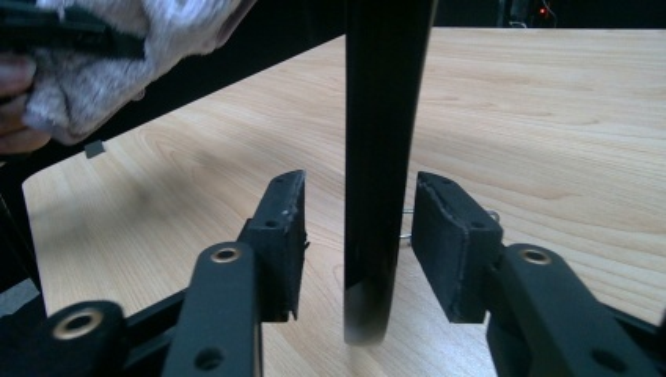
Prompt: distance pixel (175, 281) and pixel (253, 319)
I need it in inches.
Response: 7.1 inches

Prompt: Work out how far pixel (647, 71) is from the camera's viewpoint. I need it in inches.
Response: 12.0 inches

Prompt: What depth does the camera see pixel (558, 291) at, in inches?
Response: 2.4 inches

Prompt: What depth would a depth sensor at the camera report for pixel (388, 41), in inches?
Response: 2.4 inches

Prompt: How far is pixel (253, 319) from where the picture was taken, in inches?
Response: 2.2 inches

